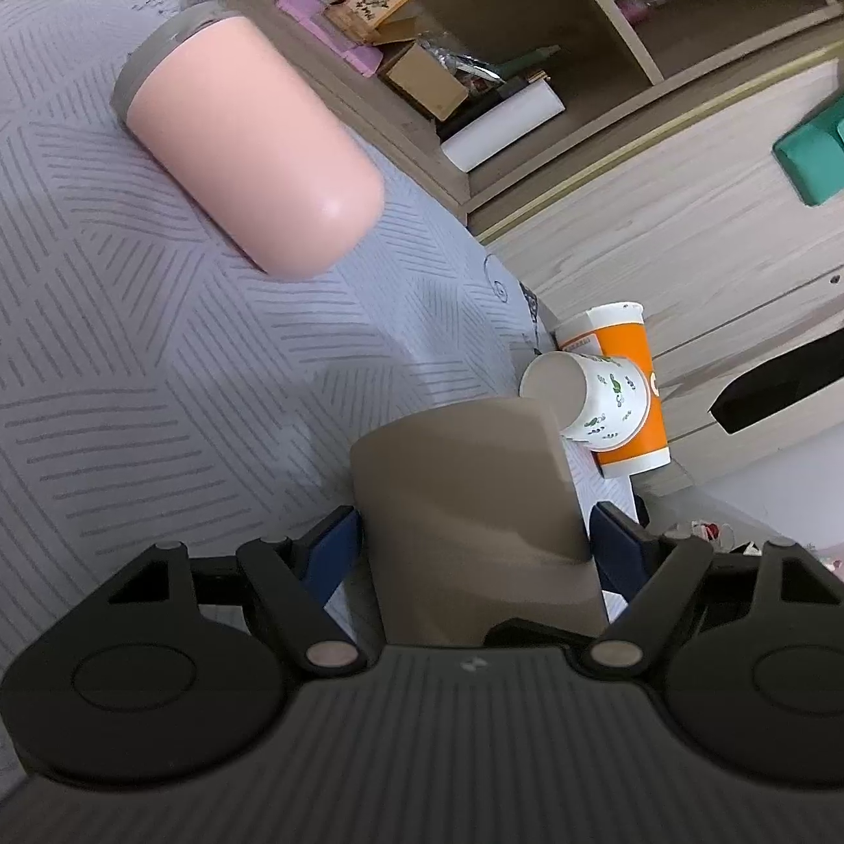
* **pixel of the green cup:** Not in this picture
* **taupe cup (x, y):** [465, 494]
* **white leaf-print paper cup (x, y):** [595, 397]
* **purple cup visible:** N
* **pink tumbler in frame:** Y
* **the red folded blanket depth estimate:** Not in this picture
